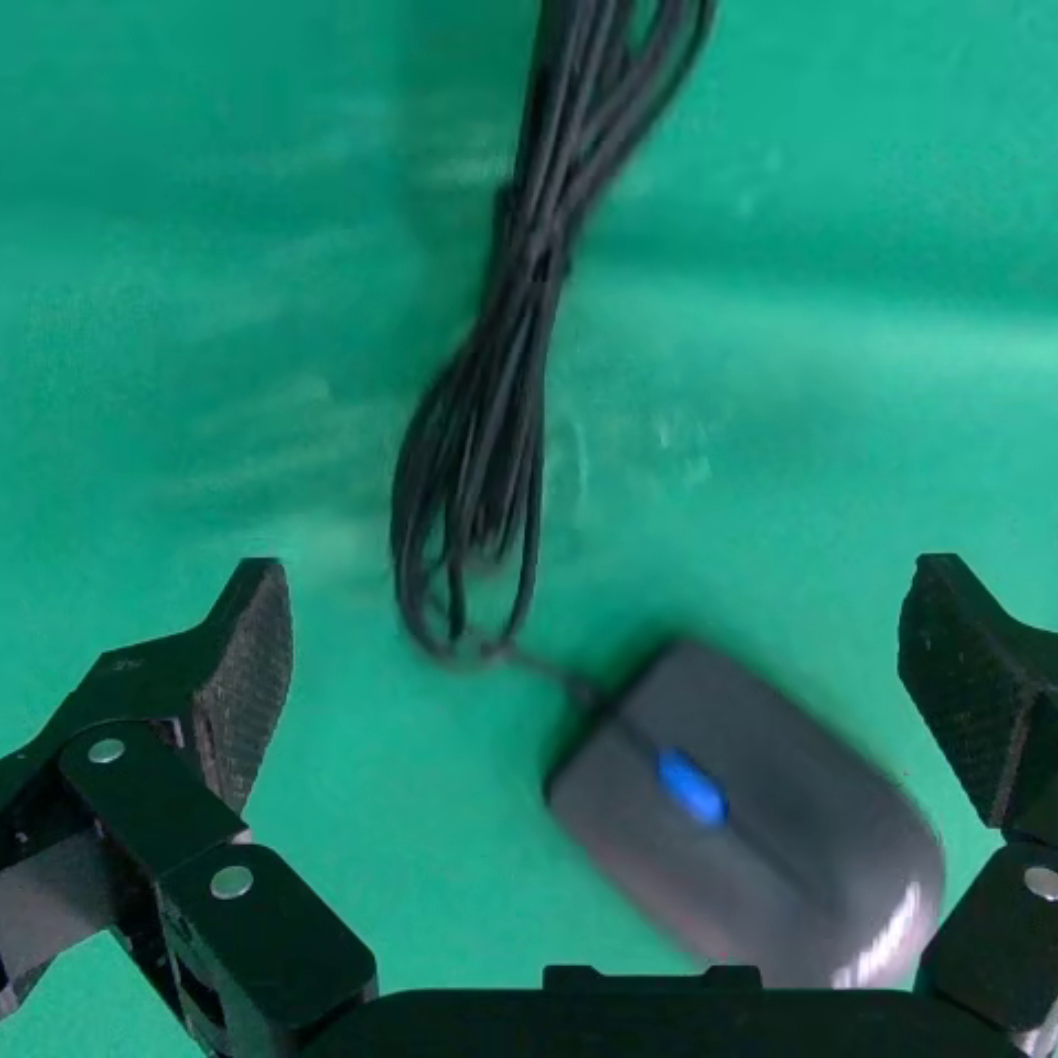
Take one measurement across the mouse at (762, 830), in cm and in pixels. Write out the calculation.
True size ≈ 6.5 cm
Edges: (672, 941), (841, 734)
Size in the image = sqrt((841 - 672)^2 + (941 - 734)^2) = 267 px
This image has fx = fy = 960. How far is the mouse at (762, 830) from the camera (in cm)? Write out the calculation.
Depth = focal length * true size / size in the image = 960 * 6.5 / 267 = 23.4 cm
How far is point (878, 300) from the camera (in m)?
0.216
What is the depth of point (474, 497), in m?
0.197
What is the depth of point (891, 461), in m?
0.226
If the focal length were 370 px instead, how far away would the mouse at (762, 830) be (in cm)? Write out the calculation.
Depth = focal length * true size / size in the image = 370 * 6.5 / 267 = 9.0 cm
